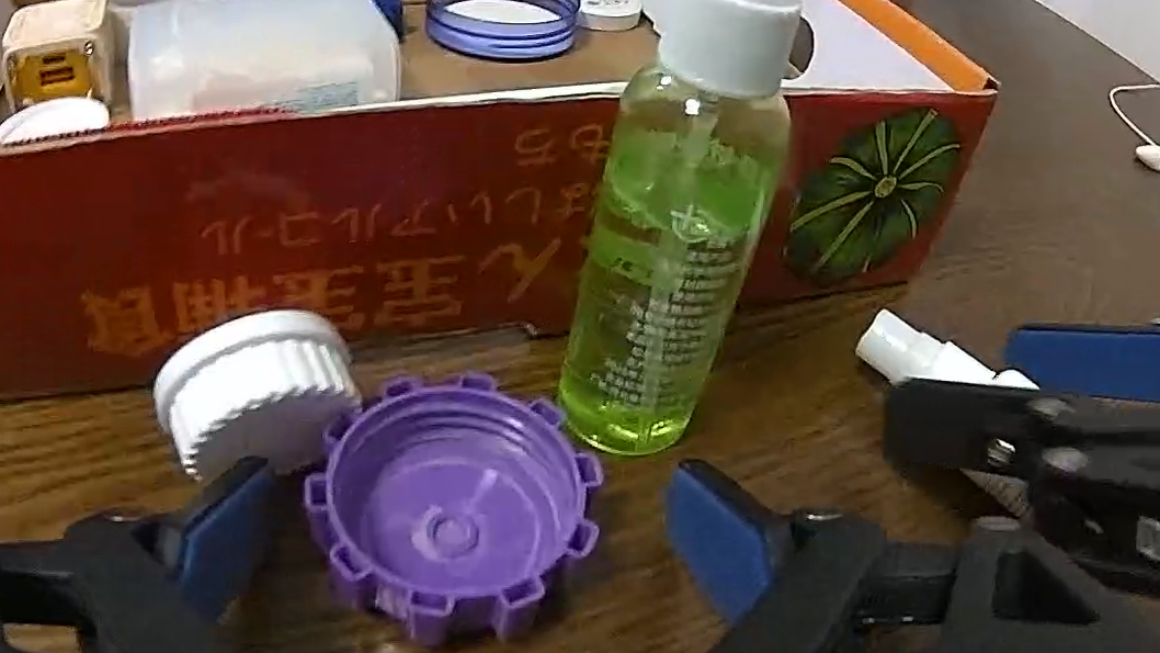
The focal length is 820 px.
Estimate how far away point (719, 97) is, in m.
0.13
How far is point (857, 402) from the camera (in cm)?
19.8
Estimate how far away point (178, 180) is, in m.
0.15
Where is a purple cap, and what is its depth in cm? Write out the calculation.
Pixel: (453, 543)
Opposite edges: (361, 609), (537, 405)
Span in the image = √((537 − 361)² + (609 − 405)²) = 269 px
Actual span ≈ 5.2 cm
Distance from the camera = focal length × actual span ÷ span in the image = 820 × 5.2 ÷ 269 = 15.9 cm
